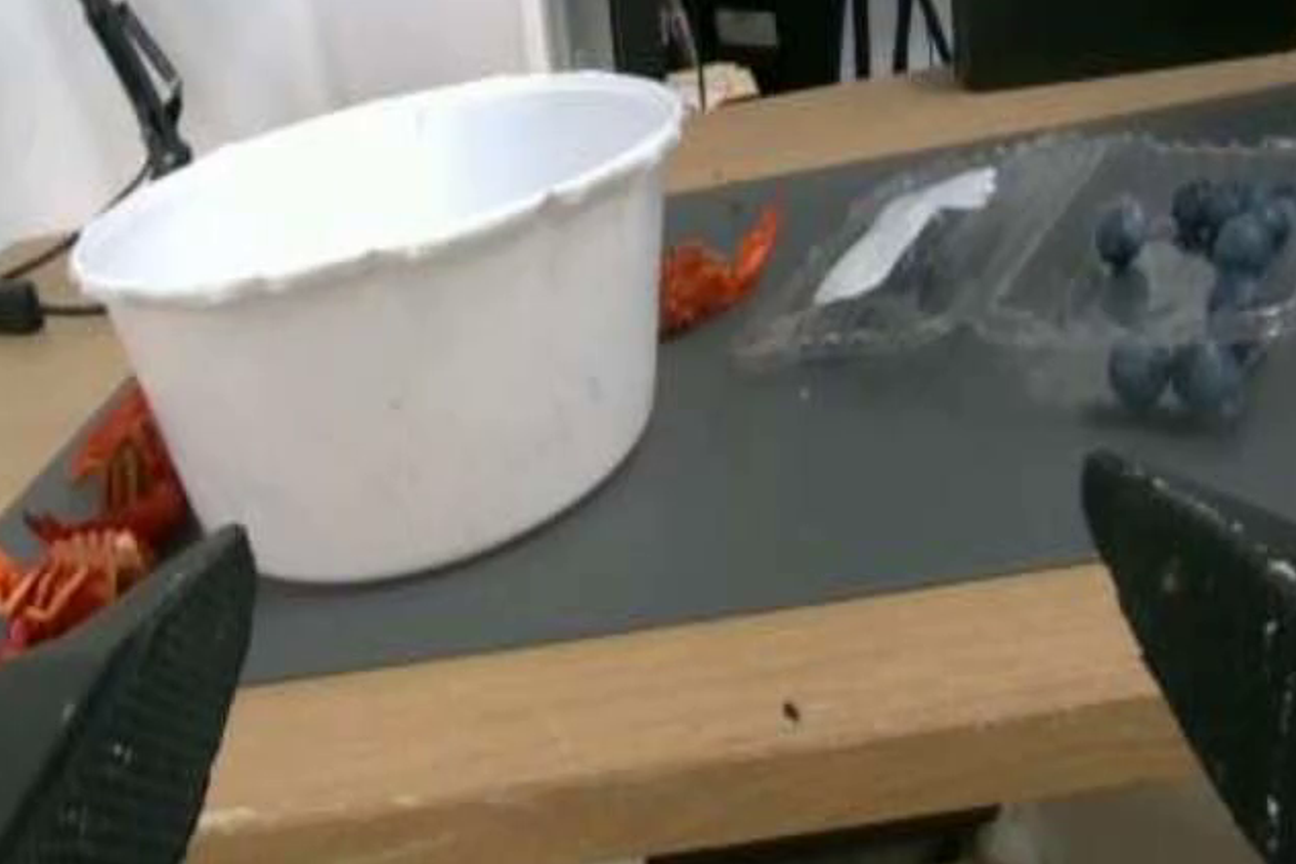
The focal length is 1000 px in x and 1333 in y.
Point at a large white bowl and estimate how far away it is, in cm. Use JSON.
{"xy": [398, 306], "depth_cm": 29.2}
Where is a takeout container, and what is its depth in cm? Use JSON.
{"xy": [1196, 273], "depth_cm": 42.5}
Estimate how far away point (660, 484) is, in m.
0.359
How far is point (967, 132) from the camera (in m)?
0.667
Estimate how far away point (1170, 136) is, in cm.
58.4
